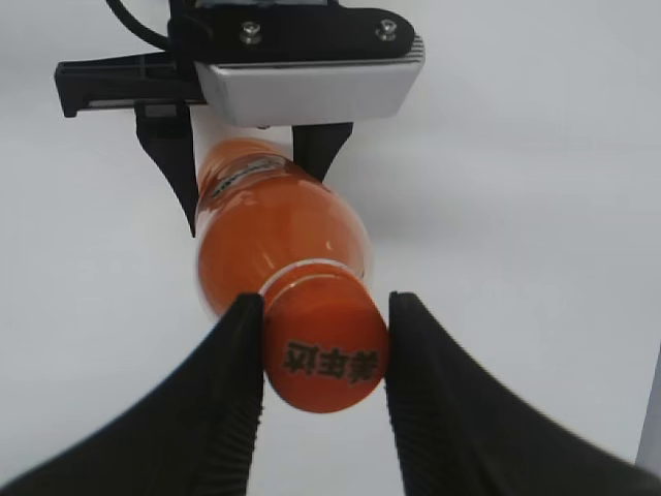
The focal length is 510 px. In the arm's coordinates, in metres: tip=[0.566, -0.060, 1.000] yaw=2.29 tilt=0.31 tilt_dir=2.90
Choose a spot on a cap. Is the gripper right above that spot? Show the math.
Cap: at (322, 354)
Where the gripper would land: (328, 335)
Error right in the picture ≈ -0.005 m
Error up in the picture ≈ 0.002 m
Picture right, in the arm's axes = (cos(yaw), sin(yaw)) = (cos(2.29), sin(2.29)) = (-0.659, 0.752)
Picture up, in the arm's axes = (-sin(yaw), cos(yaw)) = (-0.752, -0.659)
Move = error right × picture right + error up × picture up = -0.005 × (-0.659, 0.752) + 0.002 × (-0.752, -0.659) = (0.002, -0.005) m
New position = tip + move = (0.566, -0.060) + (0.002, -0.005) = (0.568, -0.065) m
Length of the move = √(0.002² + (-0.005)²) = 0.005 m
Lined up (within 0.02 m)? 0.005 < 0.02, so yes
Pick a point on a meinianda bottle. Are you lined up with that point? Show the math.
Meinianda bottle: at (271, 230)
Where the gripper would land: (328, 335)
Error right in the picture ≈ -0.008 m
Error up in the picture ≈ 0.019 m
Picture right, in the arm's axes = (cos(yaw), sin(yaw)) = (cos(2.29), sin(2.29)) = (-0.659, 0.752)
Picture up, in the arm's axes = (-sin(yaw), cos(yaw)) = (-0.752, -0.659)
Move = error right × picture right + error up × picture up = -0.008 × (-0.659, 0.752) + 0.019 × (-0.752, -0.659) = (-0.009, -0.019) m
New position = tip + move = (0.566, -0.060) + (-0.009, -0.019) = (0.557, -0.079) m
Length of the move = √((-0.009)² + (-0.019)²) = 0.021 m
Lined up (within 0.02 m)? 0.021 ≥ 0.02, so no
